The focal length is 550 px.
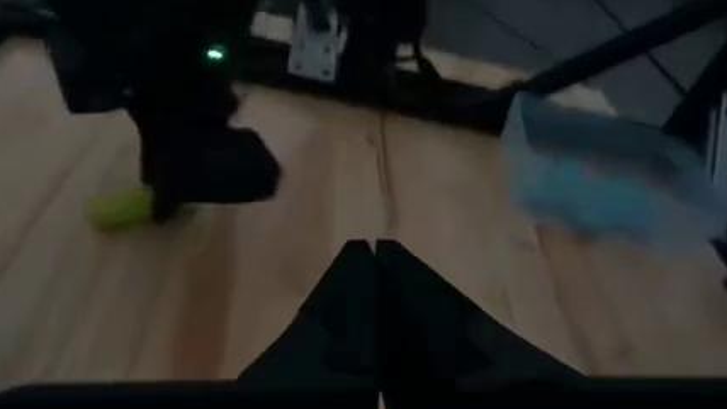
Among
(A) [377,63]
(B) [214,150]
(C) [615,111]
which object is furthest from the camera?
(C) [615,111]

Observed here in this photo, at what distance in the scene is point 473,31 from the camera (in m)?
3.082

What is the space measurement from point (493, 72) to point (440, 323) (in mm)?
709

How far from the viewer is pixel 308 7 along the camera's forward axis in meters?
0.685

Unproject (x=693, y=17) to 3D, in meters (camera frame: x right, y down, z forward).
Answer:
(0.321, -0.182, 0.546)

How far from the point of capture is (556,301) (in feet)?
1.456

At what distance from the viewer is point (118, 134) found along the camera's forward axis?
0.451 meters

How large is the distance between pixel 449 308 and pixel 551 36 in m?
3.559

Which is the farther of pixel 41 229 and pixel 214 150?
pixel 41 229

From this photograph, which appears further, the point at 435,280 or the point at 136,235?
the point at 136,235

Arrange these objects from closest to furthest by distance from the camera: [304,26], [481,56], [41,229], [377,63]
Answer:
1. [41,229]
2. [377,63]
3. [304,26]
4. [481,56]

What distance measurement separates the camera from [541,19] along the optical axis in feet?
11.458

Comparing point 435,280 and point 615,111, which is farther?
point 615,111

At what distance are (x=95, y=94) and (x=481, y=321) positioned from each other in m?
0.282

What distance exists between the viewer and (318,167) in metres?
0.491

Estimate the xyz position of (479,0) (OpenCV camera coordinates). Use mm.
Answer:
(732, -1292, 3470)

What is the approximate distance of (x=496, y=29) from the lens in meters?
3.169

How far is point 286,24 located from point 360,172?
287mm

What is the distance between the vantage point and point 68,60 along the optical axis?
0.276 metres

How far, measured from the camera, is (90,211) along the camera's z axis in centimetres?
37.7

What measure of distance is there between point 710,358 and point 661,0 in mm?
4957

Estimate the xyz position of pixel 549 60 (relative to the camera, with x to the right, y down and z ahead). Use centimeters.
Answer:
(100.6, -78.8, 302.7)

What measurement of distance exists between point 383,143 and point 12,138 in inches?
12.83
